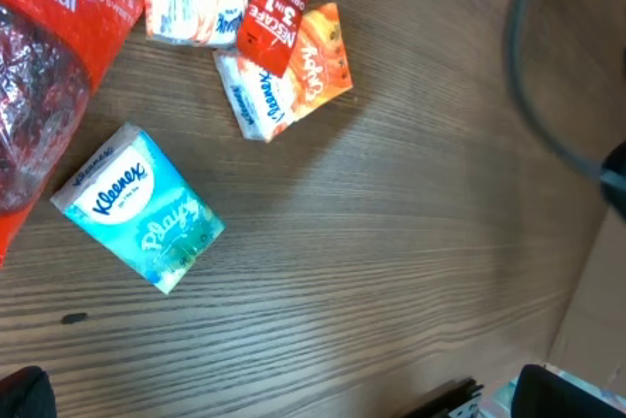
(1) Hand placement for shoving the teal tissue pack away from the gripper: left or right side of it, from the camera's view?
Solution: right
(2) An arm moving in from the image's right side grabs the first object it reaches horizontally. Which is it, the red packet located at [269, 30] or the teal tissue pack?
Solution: the red packet
